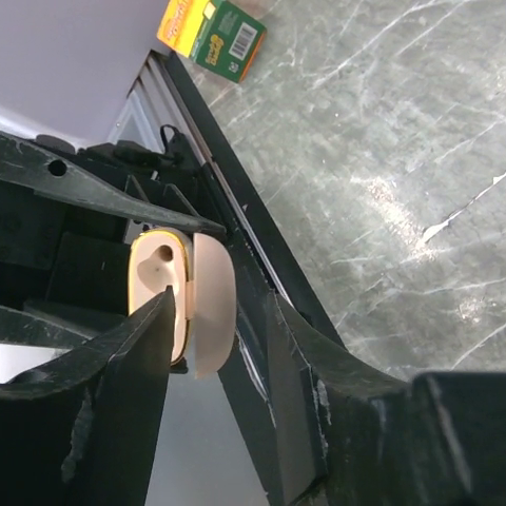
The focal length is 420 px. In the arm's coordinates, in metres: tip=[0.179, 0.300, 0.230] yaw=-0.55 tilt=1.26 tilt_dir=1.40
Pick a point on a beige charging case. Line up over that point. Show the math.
Beige charging case: pixel (197, 266)
Spot straight below the gripper: (219, 302)
Offset right in the image ≈ 0.005 m (measured in the arm's xy plane; from this camera angle, the point appears left of the landing spot)
Offset up in the image ≈ 0.011 m
Image right, in the arm's axes = (cos(yaw), sin(yaw)) = (cos(-0.55), sin(-0.55)) = (0.853, -0.523)
Image up, in the arm's axes = (-sin(yaw), cos(yaw)) = (0.523, 0.853)
Move = offset right · image right + offset up · image up = 0.005 · (0.853, -0.523) + 0.011 · (0.523, 0.853) = (0.010, 0.007) m
New position = tip + move = (0.179, 0.300) + (0.010, 0.007) = (0.189, 0.307) m
Distance to move = √(0.010² + 0.007²) = 0.012 m
Lined up before the move (within 0.02 m)? 0.012 < 0.02, so yes
